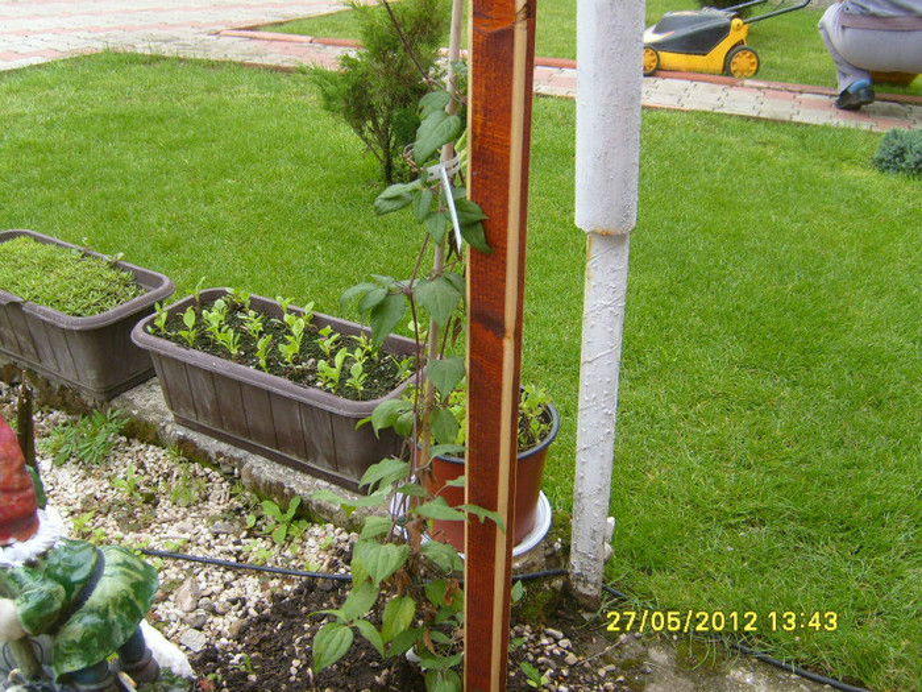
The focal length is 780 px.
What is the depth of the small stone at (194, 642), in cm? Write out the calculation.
Endpoints: (180, 635), (205, 646)
True size ≈ 7.5 cm
Apparent size = √((205 - 180)² + (646 - 635)²) = 27 px
Depth = focal length × true size / apparent size = 780 × 7.5 / 27 = 216.7 cm
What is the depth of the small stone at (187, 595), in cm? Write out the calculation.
Endpoints: (188, 577), (188, 612)
True size ≈ 10.2 cm
Apparent size = 612 - 577 = 35 px
Depth = focal length × true size / apparent size = 780 × 10.2 / 35 = 227.3 cm
